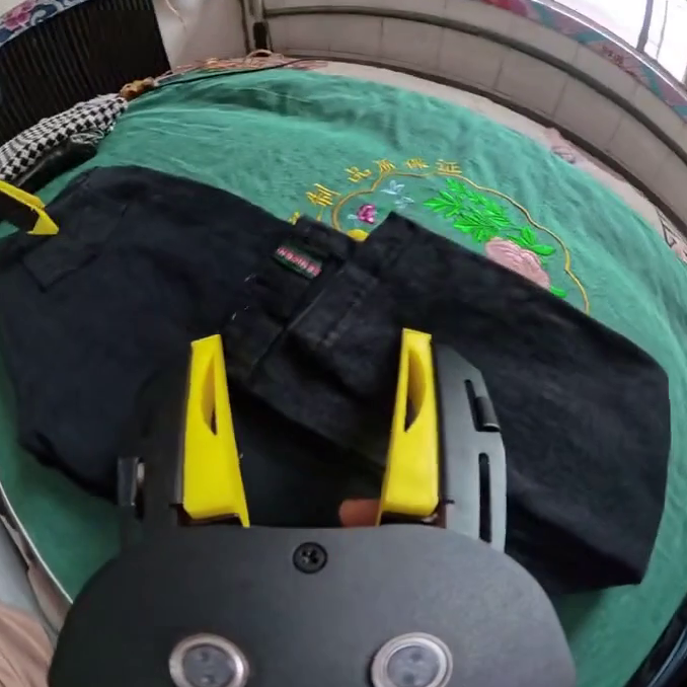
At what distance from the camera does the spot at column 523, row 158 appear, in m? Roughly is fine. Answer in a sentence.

The range from the camera to the spot at column 523, row 158 is 0.42 m.

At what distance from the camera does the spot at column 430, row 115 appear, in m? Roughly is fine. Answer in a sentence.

The range from the camera to the spot at column 430, row 115 is 0.46 m.

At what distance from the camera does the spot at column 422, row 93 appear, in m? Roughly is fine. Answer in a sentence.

The range from the camera to the spot at column 422, row 93 is 0.52 m.

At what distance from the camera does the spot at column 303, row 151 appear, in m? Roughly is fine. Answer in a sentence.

The range from the camera to the spot at column 303, row 151 is 0.40 m.

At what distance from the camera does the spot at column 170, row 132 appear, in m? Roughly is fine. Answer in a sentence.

The range from the camera to the spot at column 170, row 132 is 0.48 m.

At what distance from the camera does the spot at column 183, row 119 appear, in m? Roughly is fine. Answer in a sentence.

The range from the camera to the spot at column 183, row 119 is 0.51 m.

